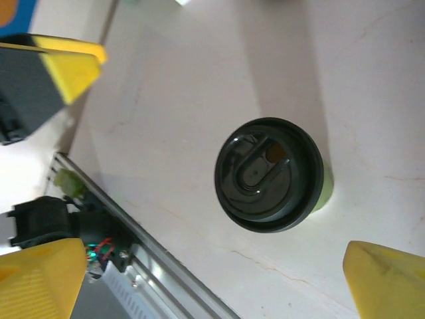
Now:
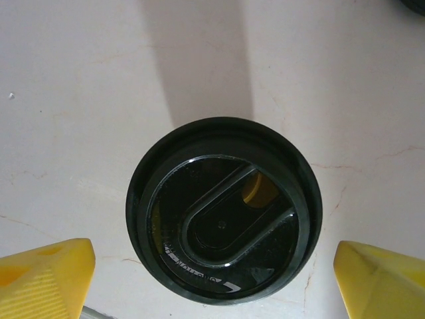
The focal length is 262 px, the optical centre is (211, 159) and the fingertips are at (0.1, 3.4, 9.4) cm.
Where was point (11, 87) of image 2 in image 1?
[186, 135]
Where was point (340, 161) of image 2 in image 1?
[417, 173]
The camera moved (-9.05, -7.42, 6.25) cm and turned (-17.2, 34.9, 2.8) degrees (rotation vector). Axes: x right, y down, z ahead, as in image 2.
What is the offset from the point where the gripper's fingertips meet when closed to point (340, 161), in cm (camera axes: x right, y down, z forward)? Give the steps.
In image 1: (417, 173)
Lens distortion: small
Without the rotation = (417, 173) rotated by (17.2, -34.9, -2.8) degrees = (226, 92)
Shift in x = 226 - 340 = -114 px
Pixels from centre = 226 - 211 = 15 px
Depth = (focal length * move right - pixels from centre * move ahead) / shift = (262 * (-9.05) - 15 * 6.25) / (-114) = (-2371.1 - 93.75) / (-114) = -2464.85 / (-114) = 21.6 cm
Right of the camera = (x - centre x) * depth / focal length = (340 - 211) * 21.6 / 262 = 10.6 cm
Down from the camera = (y - centre y) * depth / focal length = (161 - 159) * 21.6 / 262 = 0.2 cm
From the fingertips = (right, down, depth) - fingertips = (10.6, 0.2, 21.6) - (0.1, 3.4, 9.4) = (10.5, -3.2, 12.2) cm
Is that point where the fingertips would close? no
